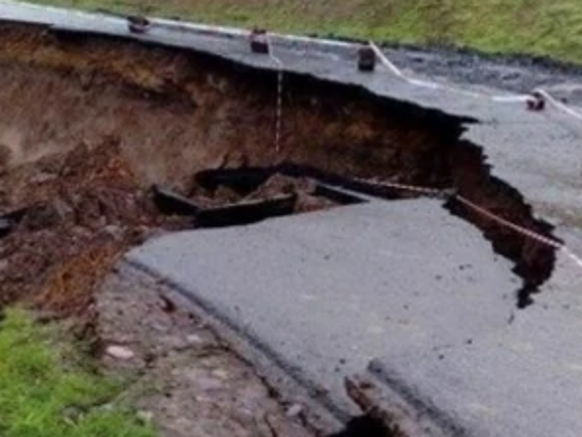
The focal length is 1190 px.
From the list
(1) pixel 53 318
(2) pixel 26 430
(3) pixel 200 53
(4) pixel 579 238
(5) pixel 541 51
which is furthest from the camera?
(5) pixel 541 51

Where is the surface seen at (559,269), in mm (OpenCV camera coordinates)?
(1610, 306, 7357)

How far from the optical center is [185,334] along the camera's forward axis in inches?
239

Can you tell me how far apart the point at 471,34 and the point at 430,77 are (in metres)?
9.49

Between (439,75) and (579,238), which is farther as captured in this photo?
(439,75)

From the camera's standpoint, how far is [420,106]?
11.5m

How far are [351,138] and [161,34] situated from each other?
420cm

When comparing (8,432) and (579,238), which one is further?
(579,238)

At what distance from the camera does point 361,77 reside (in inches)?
506

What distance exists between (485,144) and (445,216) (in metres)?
1.97

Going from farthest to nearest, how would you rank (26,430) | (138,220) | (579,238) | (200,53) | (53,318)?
(200,53) → (138,220) → (579,238) → (53,318) → (26,430)

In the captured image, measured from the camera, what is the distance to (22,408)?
523 cm

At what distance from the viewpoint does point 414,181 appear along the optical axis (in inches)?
432

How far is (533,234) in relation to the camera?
27.0ft

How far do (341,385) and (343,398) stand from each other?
13 cm

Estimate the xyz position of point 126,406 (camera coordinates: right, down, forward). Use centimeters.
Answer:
(-73, 84, 525)

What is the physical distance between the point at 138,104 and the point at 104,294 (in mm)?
7738

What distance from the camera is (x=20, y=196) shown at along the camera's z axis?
13.9 m

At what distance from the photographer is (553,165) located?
10170 millimetres

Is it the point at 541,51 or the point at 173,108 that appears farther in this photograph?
the point at 541,51

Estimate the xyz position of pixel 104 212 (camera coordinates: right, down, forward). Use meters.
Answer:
(-1.67, -0.05, 10.58)

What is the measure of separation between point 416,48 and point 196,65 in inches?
191

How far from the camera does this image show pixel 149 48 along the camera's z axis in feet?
46.0
